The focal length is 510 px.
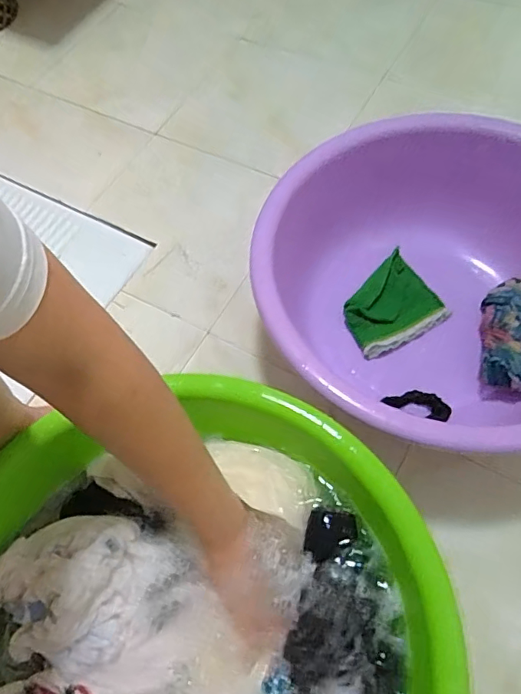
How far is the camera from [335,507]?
484 millimetres

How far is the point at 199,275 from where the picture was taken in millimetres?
738

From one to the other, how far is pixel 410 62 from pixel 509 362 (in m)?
0.693

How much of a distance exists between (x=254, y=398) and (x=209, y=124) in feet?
2.030

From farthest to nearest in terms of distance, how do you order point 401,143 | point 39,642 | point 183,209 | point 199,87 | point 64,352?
point 199,87 → point 183,209 → point 401,143 → point 39,642 → point 64,352

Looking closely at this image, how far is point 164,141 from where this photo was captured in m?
0.893

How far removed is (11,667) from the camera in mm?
432

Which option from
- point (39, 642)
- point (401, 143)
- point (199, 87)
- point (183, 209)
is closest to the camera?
point (39, 642)

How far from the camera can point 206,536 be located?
1.563 ft

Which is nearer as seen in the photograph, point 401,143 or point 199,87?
point 401,143

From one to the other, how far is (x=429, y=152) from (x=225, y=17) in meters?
0.639

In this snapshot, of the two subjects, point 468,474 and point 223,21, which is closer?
point 468,474

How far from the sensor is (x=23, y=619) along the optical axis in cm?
42.4

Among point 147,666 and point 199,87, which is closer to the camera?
point 147,666

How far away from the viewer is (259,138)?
2.969 feet

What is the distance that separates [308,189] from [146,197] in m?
0.278

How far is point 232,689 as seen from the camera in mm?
427

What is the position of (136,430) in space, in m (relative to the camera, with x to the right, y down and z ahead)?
(-0.088, 0.059, 0.357)

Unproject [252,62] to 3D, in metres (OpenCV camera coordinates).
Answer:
(-0.017, -0.543, 0.990)

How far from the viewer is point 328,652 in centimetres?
42.8

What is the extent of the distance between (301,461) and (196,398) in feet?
0.398

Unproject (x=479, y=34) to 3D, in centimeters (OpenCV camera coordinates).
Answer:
(40.1, -57.4, 97.4)

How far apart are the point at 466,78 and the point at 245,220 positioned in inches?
22.60
